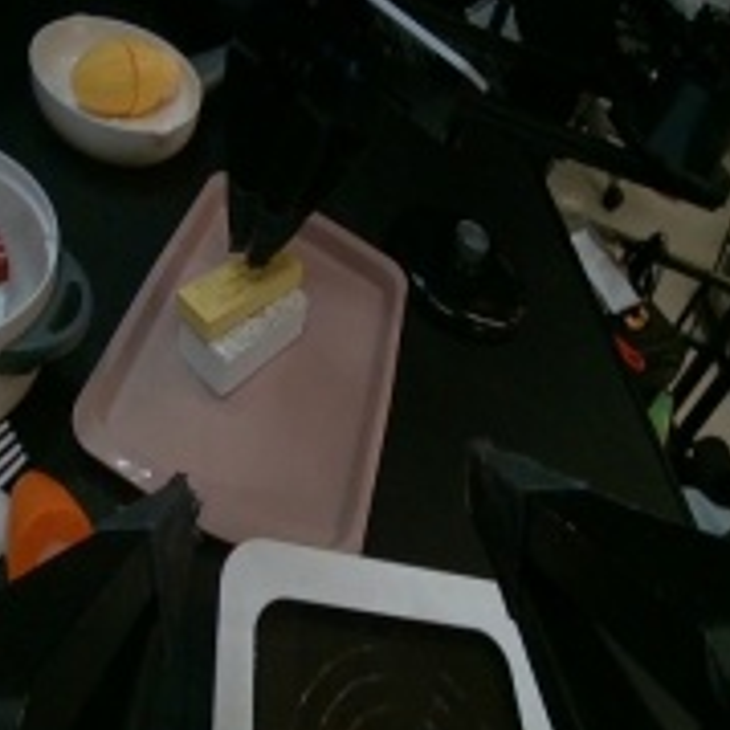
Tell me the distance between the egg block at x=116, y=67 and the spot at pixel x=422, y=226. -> 23.3 cm
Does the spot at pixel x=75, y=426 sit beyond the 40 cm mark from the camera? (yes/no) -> no
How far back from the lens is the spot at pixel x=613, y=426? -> 46.4 cm
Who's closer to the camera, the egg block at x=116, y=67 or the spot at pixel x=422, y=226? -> the egg block at x=116, y=67
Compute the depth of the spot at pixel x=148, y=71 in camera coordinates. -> 41.8 cm
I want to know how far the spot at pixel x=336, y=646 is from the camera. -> 24.5 cm
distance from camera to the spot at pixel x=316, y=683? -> 23.3 cm
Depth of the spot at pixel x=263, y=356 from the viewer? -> 35.8 cm
